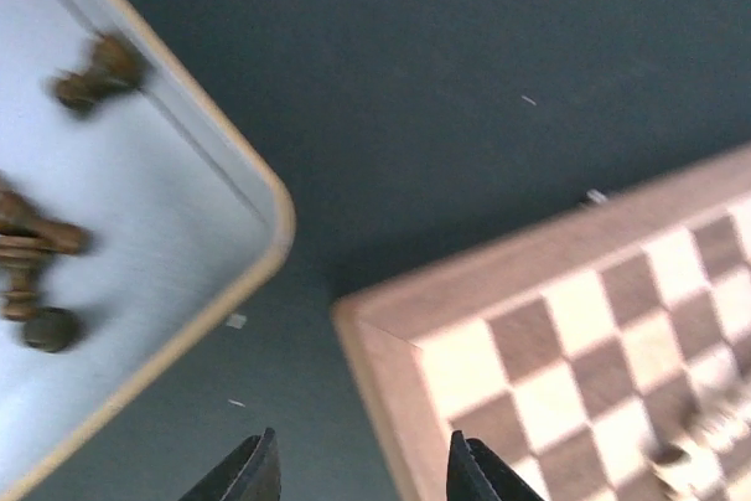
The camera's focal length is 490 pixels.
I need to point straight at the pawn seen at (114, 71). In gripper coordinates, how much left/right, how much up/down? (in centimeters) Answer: 8.9 cm left, 6.9 cm up
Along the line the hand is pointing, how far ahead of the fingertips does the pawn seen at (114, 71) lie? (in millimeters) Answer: ~112 mm
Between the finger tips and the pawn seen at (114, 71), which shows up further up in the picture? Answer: the pawn seen at (114, 71)
